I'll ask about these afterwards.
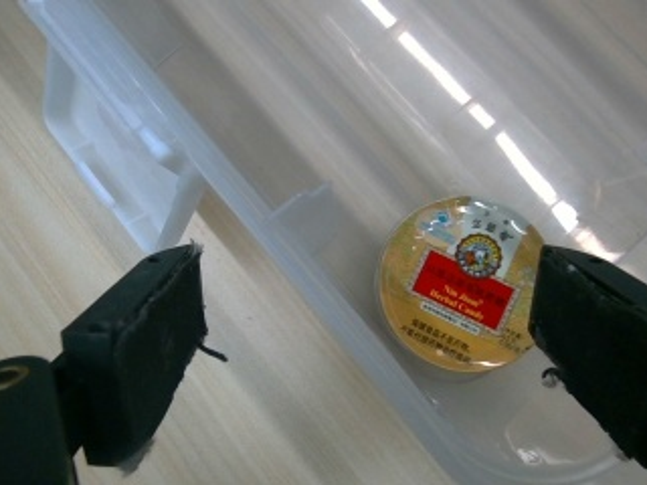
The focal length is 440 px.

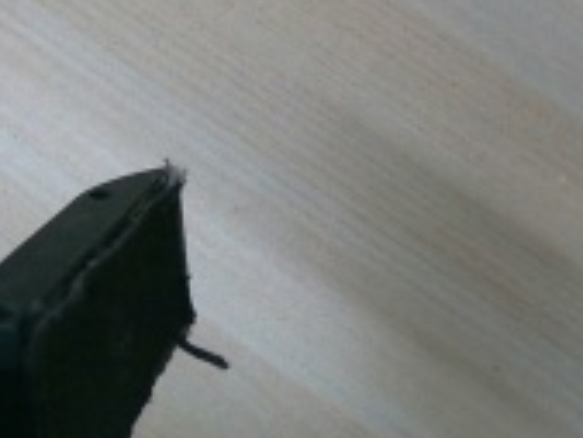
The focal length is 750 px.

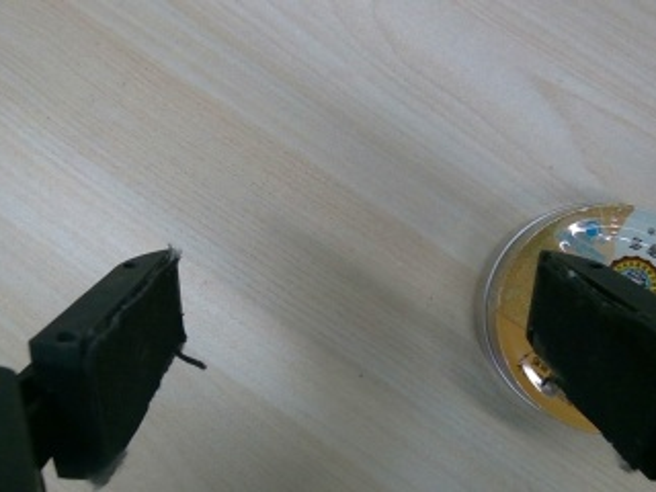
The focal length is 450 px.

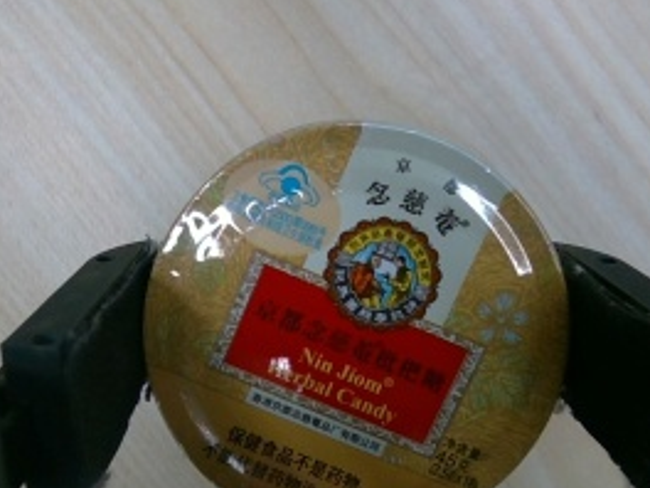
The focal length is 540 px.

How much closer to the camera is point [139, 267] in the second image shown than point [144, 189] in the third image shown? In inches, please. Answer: 3.0 inches.
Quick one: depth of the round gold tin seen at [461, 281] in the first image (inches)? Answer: Roughly 6.7 inches.
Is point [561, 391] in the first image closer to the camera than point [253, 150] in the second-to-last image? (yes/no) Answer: No.
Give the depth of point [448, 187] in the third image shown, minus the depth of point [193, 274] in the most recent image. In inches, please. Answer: 3.4 inches.
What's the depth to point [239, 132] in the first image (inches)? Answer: Roughly 8.3 inches.
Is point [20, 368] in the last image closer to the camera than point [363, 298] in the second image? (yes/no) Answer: Yes.
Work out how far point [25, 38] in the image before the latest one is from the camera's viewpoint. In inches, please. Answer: Roughly 6.5 inches.
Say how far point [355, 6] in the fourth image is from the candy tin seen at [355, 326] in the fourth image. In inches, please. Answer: Roughly 3.5 inches.
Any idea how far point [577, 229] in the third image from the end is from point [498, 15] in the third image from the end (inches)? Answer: Roughly 1.9 inches.
